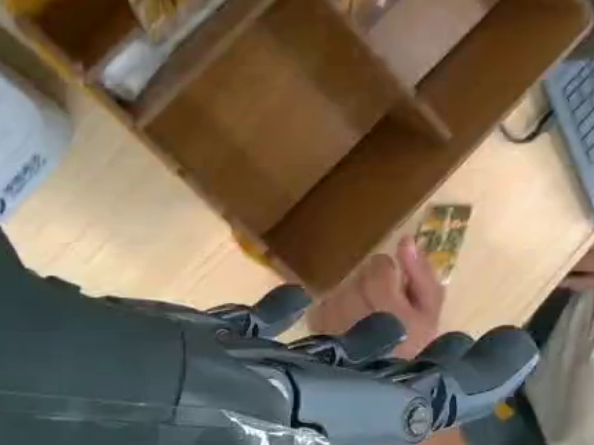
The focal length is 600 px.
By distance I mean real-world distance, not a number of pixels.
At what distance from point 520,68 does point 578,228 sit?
0.383 meters

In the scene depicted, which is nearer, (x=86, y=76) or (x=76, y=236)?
(x=86, y=76)

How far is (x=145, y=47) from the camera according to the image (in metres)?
0.263

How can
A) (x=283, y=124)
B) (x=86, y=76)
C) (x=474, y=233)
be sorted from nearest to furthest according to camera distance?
(x=86, y=76), (x=283, y=124), (x=474, y=233)

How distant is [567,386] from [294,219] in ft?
1.908

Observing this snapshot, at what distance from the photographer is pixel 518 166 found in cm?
52.2

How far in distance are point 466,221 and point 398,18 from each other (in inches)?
9.81

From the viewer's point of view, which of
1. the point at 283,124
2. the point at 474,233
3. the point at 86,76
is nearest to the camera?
the point at 86,76

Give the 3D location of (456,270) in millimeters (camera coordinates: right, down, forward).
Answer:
(150, 45, 547)

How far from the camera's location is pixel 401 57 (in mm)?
319

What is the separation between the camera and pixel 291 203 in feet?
1.058

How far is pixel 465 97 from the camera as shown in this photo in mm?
299

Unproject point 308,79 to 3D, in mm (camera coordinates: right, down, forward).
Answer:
(6, -75, 310)

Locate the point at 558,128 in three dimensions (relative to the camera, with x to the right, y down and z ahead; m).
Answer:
(0.237, -0.085, 0.515)

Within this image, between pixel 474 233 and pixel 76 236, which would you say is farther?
pixel 474 233

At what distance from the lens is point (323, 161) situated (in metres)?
0.321

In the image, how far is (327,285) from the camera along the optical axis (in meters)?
0.276

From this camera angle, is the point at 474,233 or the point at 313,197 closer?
the point at 313,197

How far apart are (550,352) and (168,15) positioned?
0.706 meters

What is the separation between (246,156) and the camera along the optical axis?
312 millimetres

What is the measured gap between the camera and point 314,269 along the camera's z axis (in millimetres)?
287

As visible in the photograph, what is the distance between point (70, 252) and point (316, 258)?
161 mm

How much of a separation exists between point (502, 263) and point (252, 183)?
349 mm
